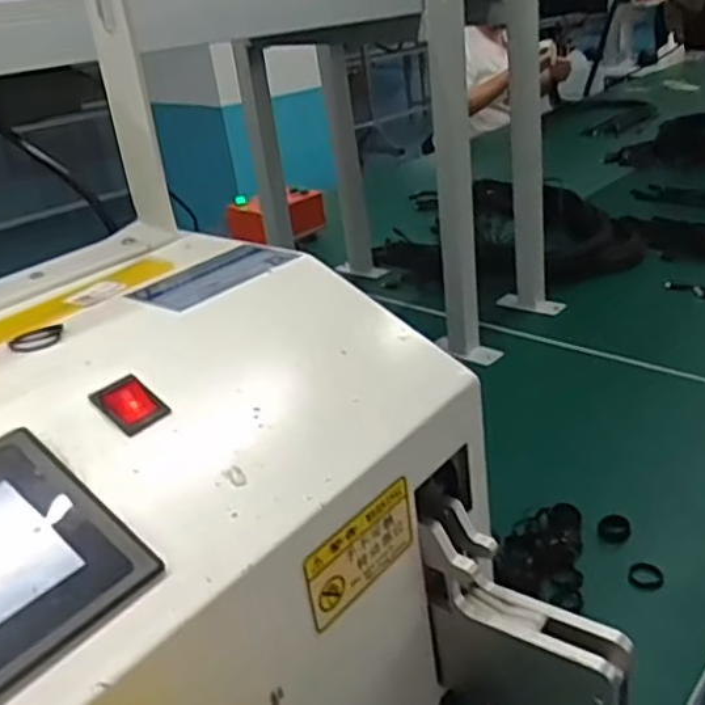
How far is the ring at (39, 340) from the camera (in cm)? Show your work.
Edges: (8, 346), (64, 332)
Physical size ≈ 3.2 cm
Size in pixels = √((64 − 8)² + (346 − 332)²) = 58 px
Focal length ≈ 730 px
Distance from the camera = focal length × physical size / size in pixels = 730 × 3.2 / 58 = 40.3 cm
